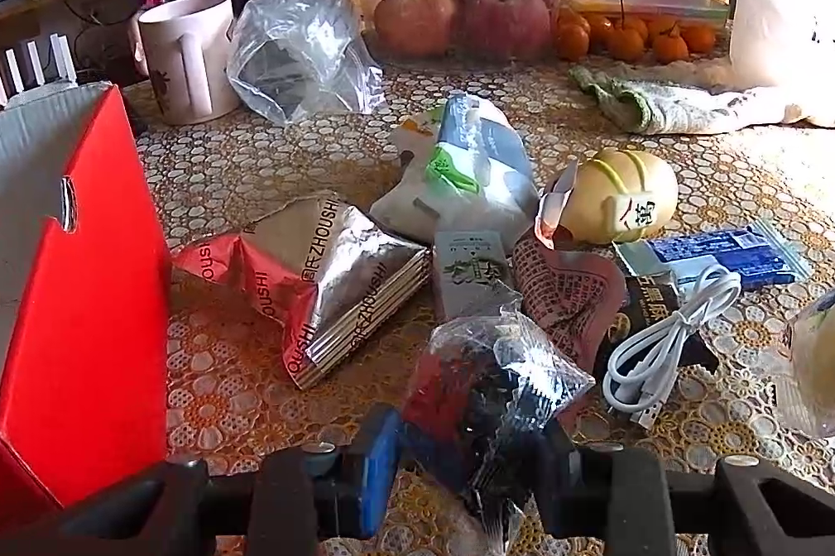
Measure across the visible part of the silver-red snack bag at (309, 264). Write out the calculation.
Real span: about 7.3 cm
Opposite edges: (262, 218), (375, 329)
Apparent span = sqrt((375 - 262)^2 + (329 - 218)^2) = 158 px
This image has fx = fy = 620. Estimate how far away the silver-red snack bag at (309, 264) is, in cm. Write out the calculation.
Depth = focal length * real span / apparent span = 620 * 7.3 / 158 = 28.6 cm
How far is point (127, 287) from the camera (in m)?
0.23
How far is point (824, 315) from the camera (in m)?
0.20
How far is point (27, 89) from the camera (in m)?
1.46
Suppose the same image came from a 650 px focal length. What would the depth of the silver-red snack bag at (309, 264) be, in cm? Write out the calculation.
Depth = focal length * real span / apparent span = 650 * 7.3 / 158 = 30.0 cm
